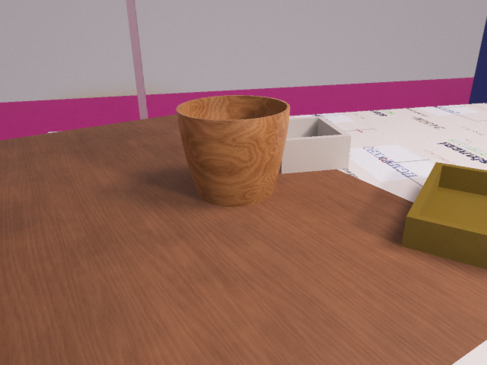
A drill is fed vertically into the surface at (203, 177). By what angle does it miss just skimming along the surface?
12°

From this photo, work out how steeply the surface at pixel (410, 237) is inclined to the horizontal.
90°

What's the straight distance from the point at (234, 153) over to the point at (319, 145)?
13 centimetres

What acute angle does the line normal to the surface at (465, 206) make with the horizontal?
90°

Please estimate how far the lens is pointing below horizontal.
23°

